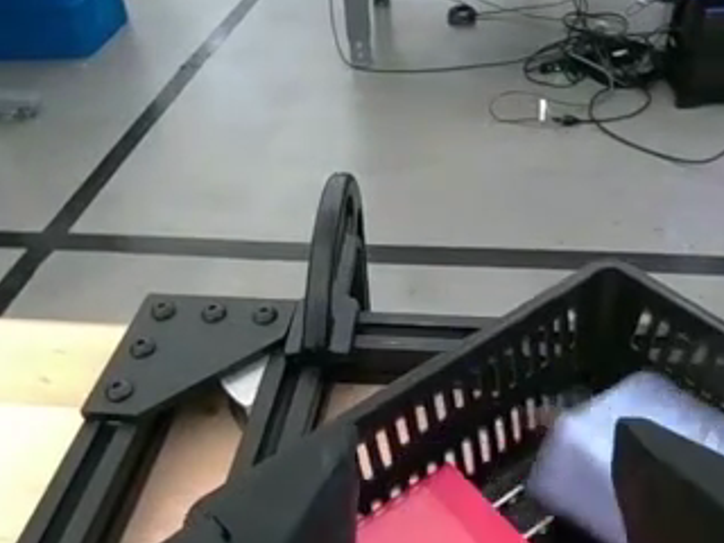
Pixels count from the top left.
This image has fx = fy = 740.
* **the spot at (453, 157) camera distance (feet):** 6.7
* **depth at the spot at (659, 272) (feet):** 5.1
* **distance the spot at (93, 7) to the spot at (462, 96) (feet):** 4.7
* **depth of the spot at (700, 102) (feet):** 7.0
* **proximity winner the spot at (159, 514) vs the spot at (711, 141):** spot at (159, 514)
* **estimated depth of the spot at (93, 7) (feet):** 9.2
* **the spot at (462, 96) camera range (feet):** 7.6
